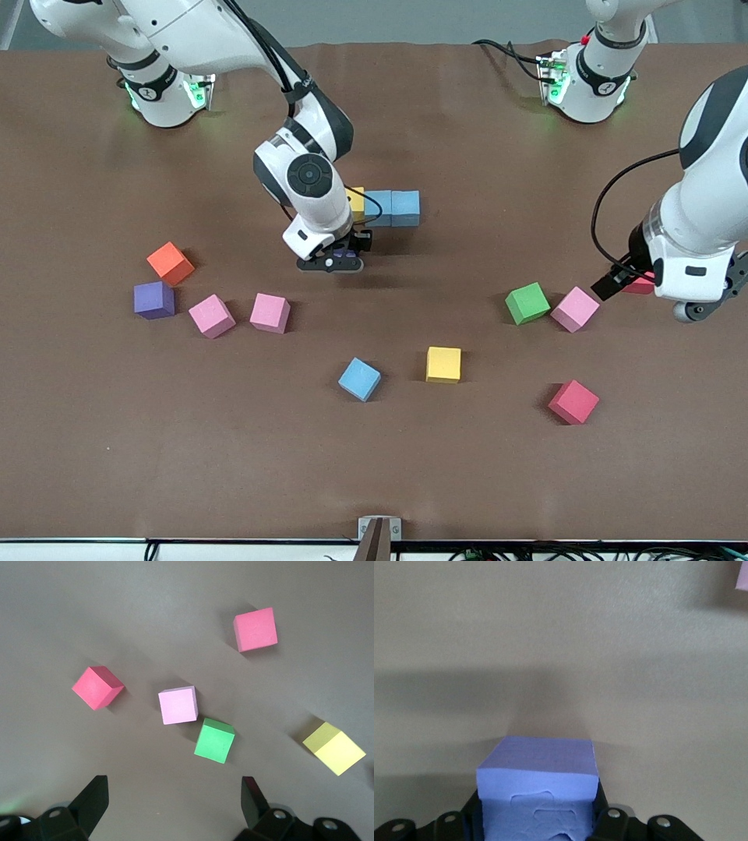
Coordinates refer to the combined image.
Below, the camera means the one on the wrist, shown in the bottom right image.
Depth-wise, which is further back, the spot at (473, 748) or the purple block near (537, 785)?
the spot at (473, 748)

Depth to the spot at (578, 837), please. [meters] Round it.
0.13 meters

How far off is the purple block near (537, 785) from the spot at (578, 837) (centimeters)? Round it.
3 centimeters

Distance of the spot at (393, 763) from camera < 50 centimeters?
yes

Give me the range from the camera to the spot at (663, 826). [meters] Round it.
0.10 meters

